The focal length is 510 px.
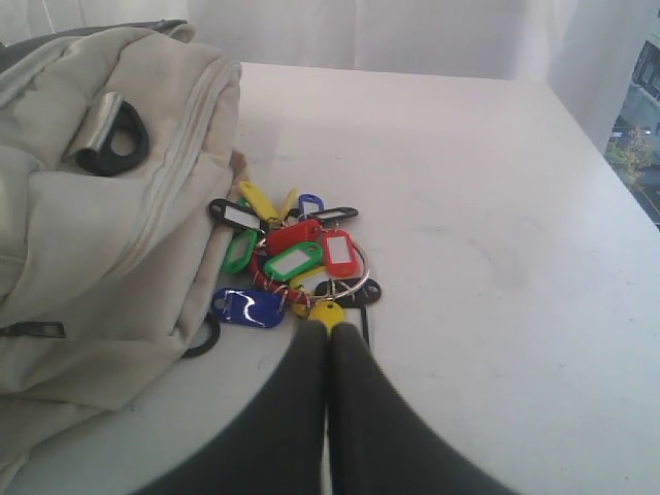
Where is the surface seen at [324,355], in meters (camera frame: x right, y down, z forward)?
(-0.001, 0.025, 0.098)

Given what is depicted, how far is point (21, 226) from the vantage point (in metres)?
0.180

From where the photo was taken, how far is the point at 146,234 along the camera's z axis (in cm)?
21.7

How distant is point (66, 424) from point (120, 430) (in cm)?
2.6

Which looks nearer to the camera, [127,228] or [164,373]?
[127,228]

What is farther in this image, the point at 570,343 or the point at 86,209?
the point at 570,343

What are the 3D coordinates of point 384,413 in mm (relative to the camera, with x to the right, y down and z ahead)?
(9, 29, 80)

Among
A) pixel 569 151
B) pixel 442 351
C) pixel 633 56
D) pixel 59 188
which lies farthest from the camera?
pixel 633 56

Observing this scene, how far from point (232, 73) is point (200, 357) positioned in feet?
0.566

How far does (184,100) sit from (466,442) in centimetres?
24.1

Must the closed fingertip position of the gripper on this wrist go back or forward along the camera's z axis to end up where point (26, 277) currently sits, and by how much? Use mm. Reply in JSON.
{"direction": "forward", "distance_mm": 59}

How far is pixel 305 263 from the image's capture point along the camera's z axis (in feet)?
1.166

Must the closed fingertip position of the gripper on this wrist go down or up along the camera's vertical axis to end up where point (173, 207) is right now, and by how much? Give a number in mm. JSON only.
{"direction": "up", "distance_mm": 40}

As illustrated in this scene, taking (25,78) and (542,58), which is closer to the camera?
(25,78)

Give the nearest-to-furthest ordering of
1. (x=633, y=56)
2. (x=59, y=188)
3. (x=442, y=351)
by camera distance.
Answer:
(x=59, y=188) → (x=442, y=351) → (x=633, y=56)

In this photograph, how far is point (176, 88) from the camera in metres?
0.289

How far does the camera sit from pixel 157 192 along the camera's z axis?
0.782 ft

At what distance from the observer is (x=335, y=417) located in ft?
0.300

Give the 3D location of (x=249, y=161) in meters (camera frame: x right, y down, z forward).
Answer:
(-0.077, -0.062, 0.491)

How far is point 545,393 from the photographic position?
11.68 inches

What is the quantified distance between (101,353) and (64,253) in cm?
9.6

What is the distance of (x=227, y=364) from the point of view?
0.996 feet

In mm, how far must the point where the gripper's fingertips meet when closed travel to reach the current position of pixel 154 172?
168

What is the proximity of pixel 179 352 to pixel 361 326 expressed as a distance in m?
0.113

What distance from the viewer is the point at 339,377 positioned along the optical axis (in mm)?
92

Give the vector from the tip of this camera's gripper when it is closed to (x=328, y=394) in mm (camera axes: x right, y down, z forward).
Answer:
(0, 1, -22)

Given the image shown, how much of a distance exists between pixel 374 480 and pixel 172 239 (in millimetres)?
264
